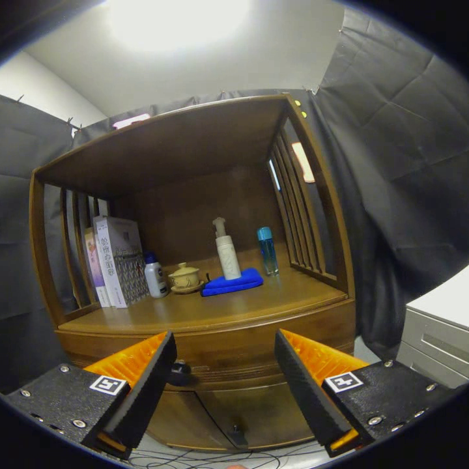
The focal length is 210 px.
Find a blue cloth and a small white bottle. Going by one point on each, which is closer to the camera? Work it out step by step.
Blue cloth: pixel (250, 281), depth: about 46.8 cm
Small white bottle: pixel (227, 253), depth: about 55.8 cm
Depths: 46.8 < 55.8
Answer: blue cloth
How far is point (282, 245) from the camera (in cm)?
64.1
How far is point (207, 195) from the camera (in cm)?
65.9
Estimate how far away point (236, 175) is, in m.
0.655
